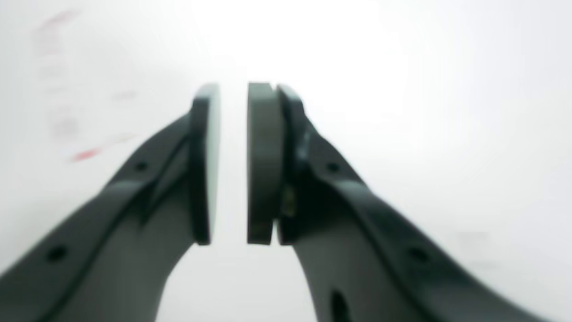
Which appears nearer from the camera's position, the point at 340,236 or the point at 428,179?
the point at 340,236

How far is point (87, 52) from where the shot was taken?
0.338 m

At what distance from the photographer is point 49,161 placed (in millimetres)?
348

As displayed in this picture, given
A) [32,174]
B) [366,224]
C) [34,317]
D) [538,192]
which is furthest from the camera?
[32,174]

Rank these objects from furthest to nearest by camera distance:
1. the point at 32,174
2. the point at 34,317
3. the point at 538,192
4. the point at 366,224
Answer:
1. the point at 32,174
2. the point at 538,192
3. the point at 366,224
4. the point at 34,317

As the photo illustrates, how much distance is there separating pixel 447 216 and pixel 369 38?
0.129 m

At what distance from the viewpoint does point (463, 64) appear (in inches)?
9.89

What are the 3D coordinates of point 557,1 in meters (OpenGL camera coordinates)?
(0.163, 0.097, -0.237)

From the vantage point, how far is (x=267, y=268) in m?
0.285

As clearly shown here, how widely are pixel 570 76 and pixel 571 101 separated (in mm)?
15

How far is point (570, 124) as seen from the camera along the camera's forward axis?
0.236 metres

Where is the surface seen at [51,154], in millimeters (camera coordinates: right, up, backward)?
(-233, 5, -348)

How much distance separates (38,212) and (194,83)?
0.688 ft

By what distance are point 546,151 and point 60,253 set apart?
0.263m

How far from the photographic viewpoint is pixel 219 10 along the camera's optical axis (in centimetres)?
29.9

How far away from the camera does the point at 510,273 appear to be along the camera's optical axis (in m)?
0.245

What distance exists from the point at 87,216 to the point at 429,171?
0.754 ft

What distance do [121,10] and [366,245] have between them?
1.137 feet

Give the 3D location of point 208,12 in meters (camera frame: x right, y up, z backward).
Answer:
(-0.065, 0.125, -0.302)

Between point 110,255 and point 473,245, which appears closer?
point 110,255

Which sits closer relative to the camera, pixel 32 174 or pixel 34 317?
pixel 34 317

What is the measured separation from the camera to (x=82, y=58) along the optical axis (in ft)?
1.115

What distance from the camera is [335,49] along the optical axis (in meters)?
0.273
